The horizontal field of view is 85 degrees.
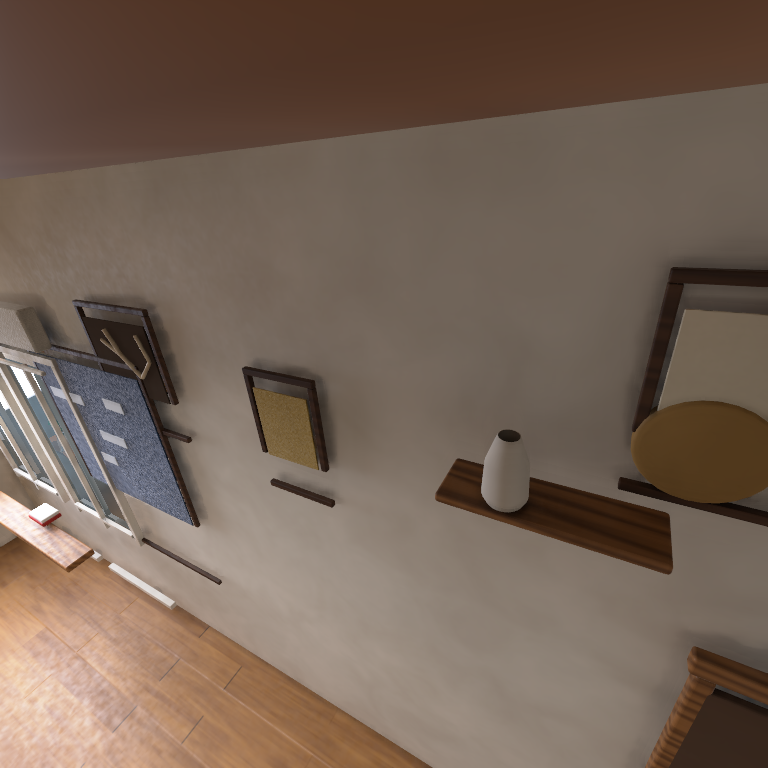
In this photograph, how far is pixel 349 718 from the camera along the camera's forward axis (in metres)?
2.800

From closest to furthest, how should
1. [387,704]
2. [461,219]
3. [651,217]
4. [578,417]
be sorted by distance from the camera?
[651,217] → [461,219] → [578,417] → [387,704]

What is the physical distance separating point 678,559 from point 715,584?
0.107 metres

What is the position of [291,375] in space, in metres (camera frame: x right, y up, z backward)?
(-0.343, 0.032, -1.538)

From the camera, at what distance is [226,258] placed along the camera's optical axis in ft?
4.871

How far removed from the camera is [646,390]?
938 mm

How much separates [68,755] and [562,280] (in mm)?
4066

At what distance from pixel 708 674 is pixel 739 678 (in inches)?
2.64

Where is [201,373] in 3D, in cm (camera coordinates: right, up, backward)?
(-82.8, 4.8, -188.1)

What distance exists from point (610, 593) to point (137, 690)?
345.9cm

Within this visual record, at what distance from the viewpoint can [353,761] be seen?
259.5cm

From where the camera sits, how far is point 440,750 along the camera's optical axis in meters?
2.385

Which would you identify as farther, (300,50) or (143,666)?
(143,666)

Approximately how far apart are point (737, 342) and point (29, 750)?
174.25 inches

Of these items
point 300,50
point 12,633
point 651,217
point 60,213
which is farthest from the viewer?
point 12,633

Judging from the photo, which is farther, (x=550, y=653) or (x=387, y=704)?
(x=387, y=704)

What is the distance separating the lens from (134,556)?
3627 mm

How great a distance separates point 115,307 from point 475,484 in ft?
5.775

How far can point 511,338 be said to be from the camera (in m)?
1.102

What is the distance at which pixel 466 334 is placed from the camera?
1.160 metres

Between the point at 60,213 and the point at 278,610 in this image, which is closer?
the point at 60,213

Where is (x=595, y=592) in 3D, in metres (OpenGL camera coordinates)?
(0.683, -0.673, -1.338)

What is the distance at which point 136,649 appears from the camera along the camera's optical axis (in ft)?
10.896
